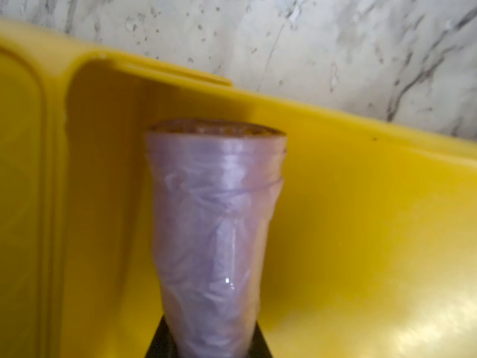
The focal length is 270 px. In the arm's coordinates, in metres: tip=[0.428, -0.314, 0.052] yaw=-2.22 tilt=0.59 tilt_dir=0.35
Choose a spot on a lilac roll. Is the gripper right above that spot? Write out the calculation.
Lilac roll: pixel (214, 223)
Where the gripper would land: (236, 280)
Offset right in the image: about 0.015 m (measured in the arm's xy plane; from this camera angle, the point appears left of the landing spot)
Offset up in the image: about 0.044 m
Image right, in the arm's axes = (cos(yaw), sin(yaw)) = (cos(-2.22), sin(-2.22)) = (-0.605, -0.797)
Image up, in the arm's axes = (-sin(yaw), cos(yaw)) = (0.797, -0.605)
Move = offset right * image right + offset up * image up = 0.015 * (-0.605, -0.797) + 0.044 * (0.797, -0.605) = (0.026, -0.039) m
Target = tip + move = (0.428, -0.314) + (0.026, -0.039) = (0.454, -0.353) m
Distance to move = sqrt(0.026^2 + (-0.039)^2) = 0.047 m
Lined up (within 0.02 m)? 0.047 >= 0.02, so no
